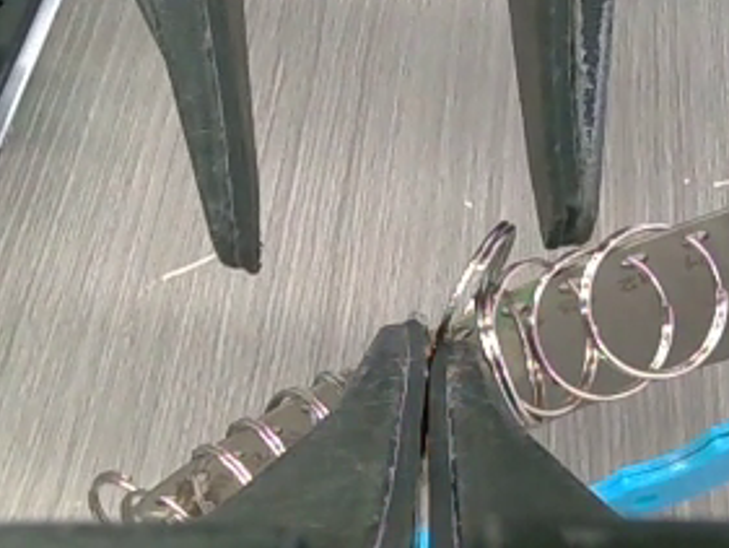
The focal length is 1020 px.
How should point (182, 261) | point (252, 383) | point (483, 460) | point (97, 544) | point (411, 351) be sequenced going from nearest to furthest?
point (97, 544), point (483, 460), point (411, 351), point (252, 383), point (182, 261)

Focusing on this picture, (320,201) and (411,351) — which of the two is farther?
(320,201)

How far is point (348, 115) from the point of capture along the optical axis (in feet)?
1.57

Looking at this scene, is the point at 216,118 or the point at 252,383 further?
the point at 252,383

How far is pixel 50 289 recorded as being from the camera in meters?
0.44

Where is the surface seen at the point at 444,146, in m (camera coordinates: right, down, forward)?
(0.038, -0.059, 0.469)

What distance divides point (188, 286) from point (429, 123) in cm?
13.5

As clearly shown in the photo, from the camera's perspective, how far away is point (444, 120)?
18.76 inches

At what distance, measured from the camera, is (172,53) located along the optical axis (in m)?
0.14

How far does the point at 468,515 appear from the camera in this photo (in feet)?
0.27

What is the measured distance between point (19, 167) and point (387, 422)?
403mm

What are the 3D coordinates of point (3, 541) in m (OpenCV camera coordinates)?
(-0.012, 0.009, 0.036)

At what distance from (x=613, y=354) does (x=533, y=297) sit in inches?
0.61

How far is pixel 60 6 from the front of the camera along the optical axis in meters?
0.52

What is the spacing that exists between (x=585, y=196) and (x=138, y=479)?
0.29 m

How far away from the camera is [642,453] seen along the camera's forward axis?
391 mm

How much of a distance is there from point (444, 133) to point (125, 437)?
7.69 inches

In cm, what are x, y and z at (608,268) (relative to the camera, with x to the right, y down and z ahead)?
(3.6, -0.1, 14.6)

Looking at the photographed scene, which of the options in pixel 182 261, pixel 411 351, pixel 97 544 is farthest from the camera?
pixel 182 261

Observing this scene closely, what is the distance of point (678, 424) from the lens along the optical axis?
0.40 m

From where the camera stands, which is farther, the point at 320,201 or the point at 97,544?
the point at 320,201

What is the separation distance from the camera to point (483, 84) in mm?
487

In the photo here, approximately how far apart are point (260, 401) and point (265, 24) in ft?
0.66
